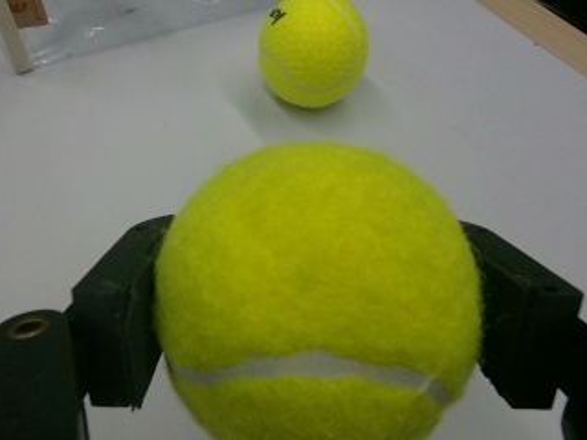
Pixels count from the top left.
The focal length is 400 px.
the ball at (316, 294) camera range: 6.2 centimetres.
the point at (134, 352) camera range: 7.0 centimetres.
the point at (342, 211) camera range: 6.7 centimetres.
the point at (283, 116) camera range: 25.6 centimetres.
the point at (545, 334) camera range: 7.2 centimetres.
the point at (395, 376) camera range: 6.2 centimetres.
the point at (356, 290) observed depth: 6.2 centimetres.
